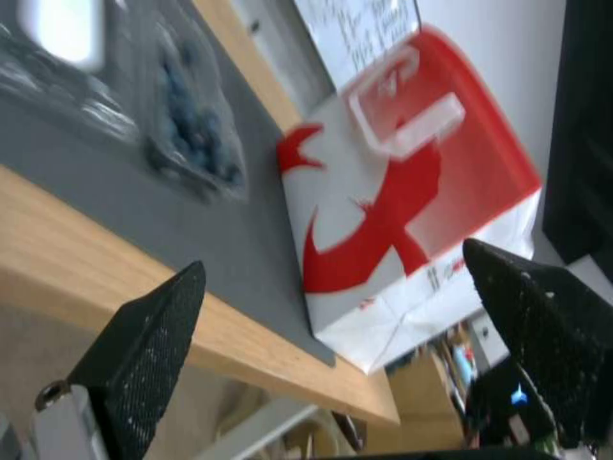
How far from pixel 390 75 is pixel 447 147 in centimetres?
13.1

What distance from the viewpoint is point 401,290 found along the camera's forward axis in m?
0.366

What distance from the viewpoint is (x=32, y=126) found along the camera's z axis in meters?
0.171

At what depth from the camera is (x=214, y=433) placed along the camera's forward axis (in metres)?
1.284

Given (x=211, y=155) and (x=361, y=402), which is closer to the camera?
(x=211, y=155)

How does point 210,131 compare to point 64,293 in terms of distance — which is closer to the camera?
point 64,293

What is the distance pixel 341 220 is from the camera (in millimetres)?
415

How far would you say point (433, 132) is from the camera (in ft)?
1.138

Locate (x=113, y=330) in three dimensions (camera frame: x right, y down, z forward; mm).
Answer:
(-50, 19, 80)

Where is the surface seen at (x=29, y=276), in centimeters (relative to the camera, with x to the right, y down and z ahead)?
(-12.8, 1.5, 14.2)

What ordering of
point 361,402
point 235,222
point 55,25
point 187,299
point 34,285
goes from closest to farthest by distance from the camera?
point 187,299 < point 34,285 < point 55,25 < point 235,222 < point 361,402

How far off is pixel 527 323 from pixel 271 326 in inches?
9.92

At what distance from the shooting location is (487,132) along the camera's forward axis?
34.4 centimetres

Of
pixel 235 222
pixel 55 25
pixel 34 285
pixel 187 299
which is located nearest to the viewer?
pixel 187 299

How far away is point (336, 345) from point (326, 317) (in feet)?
0.151

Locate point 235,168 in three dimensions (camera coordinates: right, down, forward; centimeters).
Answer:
(-6.7, -4.6, 29.2)

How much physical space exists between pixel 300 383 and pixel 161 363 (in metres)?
0.253

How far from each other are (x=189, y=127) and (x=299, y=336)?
0.203 m

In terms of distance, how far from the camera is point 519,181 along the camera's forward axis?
1.063 ft

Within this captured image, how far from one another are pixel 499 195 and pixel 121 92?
1.196 feet

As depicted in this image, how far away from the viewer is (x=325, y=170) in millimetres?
456

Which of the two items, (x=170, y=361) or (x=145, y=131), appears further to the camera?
(x=145, y=131)

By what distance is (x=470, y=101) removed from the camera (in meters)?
0.357
